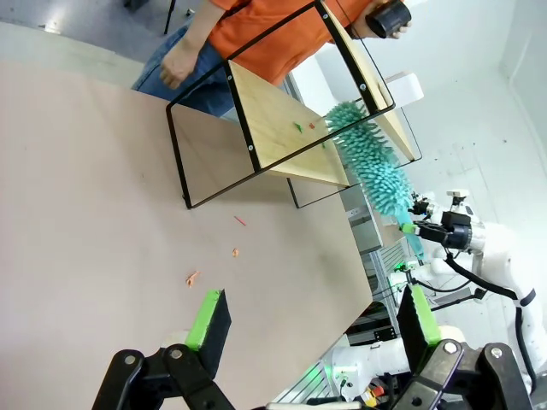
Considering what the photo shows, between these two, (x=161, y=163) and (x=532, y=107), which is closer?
(x=161, y=163)

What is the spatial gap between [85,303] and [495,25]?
3.48 metres

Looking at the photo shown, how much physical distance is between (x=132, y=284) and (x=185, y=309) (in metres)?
0.10

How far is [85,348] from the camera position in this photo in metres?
0.29

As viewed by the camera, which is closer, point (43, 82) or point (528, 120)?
point (43, 82)

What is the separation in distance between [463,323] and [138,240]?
9.013 feet

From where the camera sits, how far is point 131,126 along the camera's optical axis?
0.49m

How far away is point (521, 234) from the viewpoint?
2.35 m

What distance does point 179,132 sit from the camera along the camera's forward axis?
0.61 m

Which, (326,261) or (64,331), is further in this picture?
(326,261)

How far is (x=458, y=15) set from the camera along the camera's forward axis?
6.318ft

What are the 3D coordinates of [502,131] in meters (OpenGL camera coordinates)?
(2.292, 0.917, -2.513)

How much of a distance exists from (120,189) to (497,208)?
3.14 meters

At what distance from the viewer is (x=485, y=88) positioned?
8.572ft

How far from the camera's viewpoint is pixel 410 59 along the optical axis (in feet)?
7.79

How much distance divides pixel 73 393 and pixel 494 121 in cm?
359.0

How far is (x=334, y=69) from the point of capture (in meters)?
2.25

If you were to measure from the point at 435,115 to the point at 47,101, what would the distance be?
10.962 feet

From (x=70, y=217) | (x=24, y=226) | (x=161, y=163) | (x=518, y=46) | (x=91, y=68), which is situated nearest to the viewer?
(x=24, y=226)

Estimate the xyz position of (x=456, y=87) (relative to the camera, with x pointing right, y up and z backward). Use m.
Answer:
(1.927, 1.452, -2.762)

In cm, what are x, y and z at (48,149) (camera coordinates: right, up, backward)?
(-31.9, 9.8, -33.4)

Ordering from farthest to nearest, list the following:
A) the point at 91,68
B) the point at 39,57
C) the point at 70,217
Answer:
1. the point at 91,68
2. the point at 39,57
3. the point at 70,217

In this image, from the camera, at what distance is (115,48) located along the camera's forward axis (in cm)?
122.5
